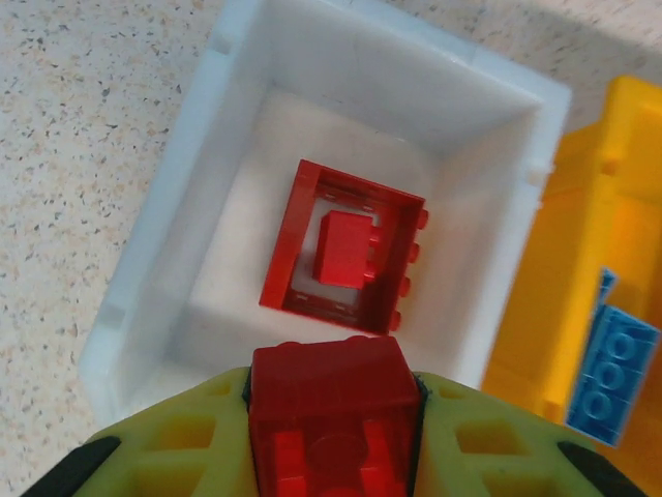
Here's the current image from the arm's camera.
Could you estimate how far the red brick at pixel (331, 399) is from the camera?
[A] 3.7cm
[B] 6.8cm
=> B
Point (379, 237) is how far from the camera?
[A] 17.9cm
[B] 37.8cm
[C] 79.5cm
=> A
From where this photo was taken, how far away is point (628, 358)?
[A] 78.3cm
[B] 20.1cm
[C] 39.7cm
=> B
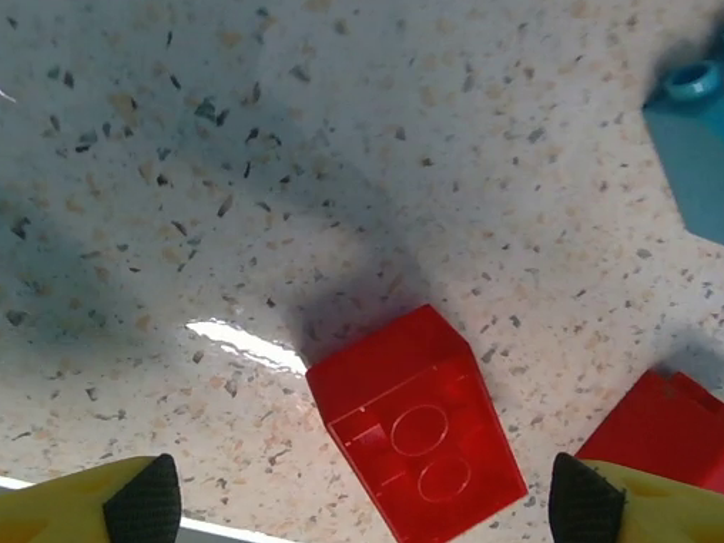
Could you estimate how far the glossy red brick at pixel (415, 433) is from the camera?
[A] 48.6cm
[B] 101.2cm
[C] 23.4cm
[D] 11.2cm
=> D
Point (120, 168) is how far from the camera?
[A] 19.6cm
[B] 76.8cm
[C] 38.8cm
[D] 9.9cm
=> D
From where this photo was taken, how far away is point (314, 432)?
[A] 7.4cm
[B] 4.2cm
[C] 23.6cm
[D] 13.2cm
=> D
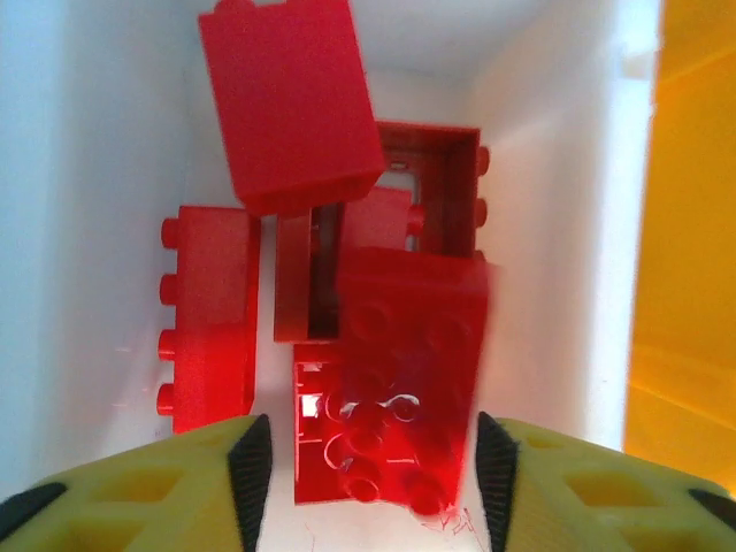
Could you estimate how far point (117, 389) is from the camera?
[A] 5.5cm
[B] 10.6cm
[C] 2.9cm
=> B
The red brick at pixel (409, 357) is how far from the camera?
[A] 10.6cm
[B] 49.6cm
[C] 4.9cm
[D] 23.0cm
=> A
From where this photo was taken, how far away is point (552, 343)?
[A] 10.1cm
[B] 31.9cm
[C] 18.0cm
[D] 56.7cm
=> A
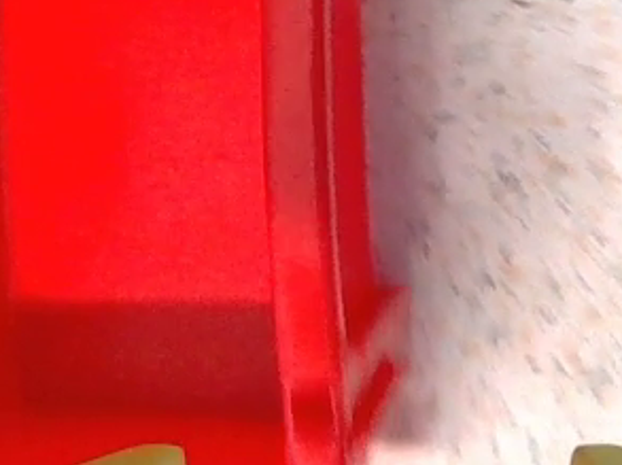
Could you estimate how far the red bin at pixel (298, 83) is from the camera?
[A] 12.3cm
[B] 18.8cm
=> A
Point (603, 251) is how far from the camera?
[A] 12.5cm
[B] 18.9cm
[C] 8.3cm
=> B
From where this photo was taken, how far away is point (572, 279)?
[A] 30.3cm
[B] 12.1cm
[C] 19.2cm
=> C
